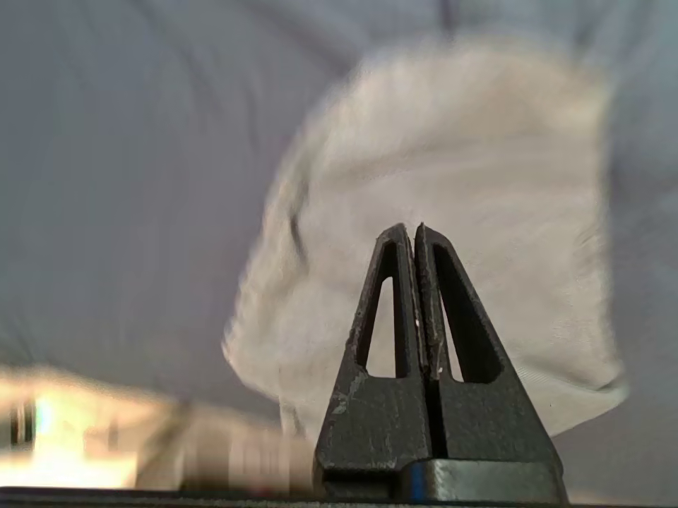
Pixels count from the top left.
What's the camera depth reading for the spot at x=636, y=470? Roughly 12.9 inches from the viewpoint.
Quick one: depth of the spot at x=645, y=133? Around 14.8 inches.
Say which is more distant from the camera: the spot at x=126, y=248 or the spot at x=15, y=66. Probably the spot at x=15, y=66.
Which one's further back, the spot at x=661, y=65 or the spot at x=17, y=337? That's the spot at x=17, y=337.
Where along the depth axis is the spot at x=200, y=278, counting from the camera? Roughly 17.9 inches from the viewpoint.
